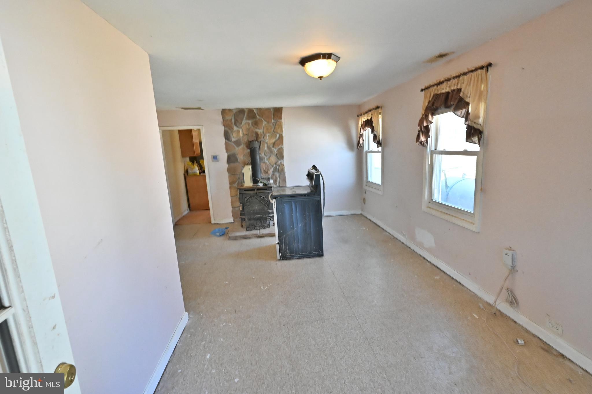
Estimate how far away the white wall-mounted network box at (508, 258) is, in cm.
237.7
